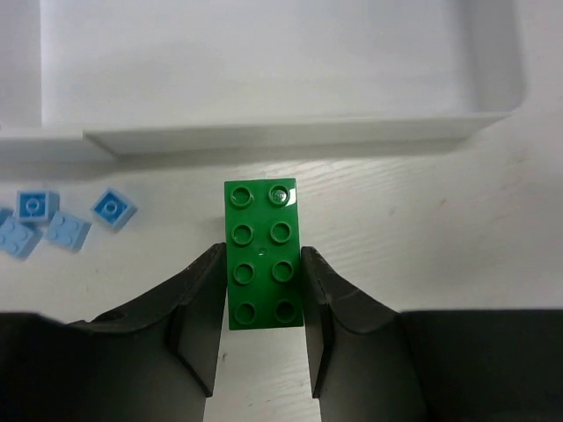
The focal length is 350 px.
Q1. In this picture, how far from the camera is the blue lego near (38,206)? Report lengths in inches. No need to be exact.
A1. 7 in

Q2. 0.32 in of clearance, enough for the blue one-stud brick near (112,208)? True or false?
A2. false

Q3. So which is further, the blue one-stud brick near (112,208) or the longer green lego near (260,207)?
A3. the blue one-stud brick

